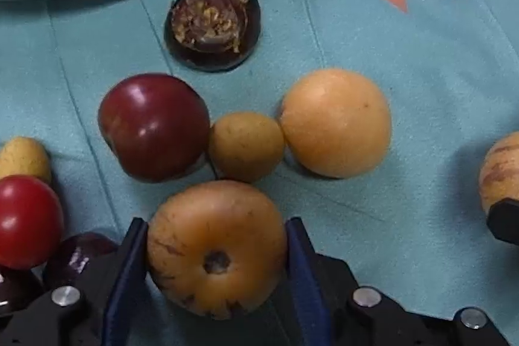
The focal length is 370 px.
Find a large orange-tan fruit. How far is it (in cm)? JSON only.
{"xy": [336, 122], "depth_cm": 12.4}
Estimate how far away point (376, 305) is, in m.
0.07
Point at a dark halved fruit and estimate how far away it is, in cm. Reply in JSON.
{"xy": [213, 25], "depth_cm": 14.5}
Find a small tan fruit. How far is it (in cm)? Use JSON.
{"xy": [246, 145], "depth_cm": 13.0}
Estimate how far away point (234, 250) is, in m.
0.10
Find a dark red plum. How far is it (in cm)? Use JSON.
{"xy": [152, 125], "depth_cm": 12.0}
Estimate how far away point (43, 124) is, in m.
0.15
